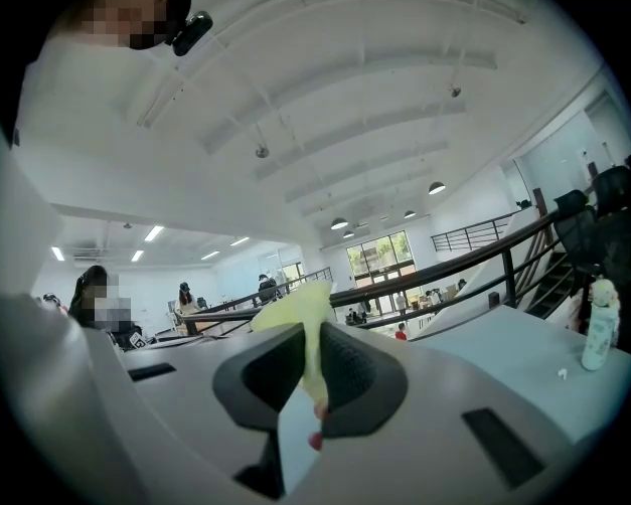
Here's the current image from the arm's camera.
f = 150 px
Check whether the spot at (277, 240) lies at a greater depth than the spot at (345, 267). Reply YES or NO.
NO
what depth is the cloth at pixel (308, 326) at
I need it in metres. Number only.
0.10
Find the distance between the spot at (292, 194) and the camera. I need it in metres. Number only.
4.76
So how far away from us is the spot at (224, 208) in this picture in metres? Number only.
2.36
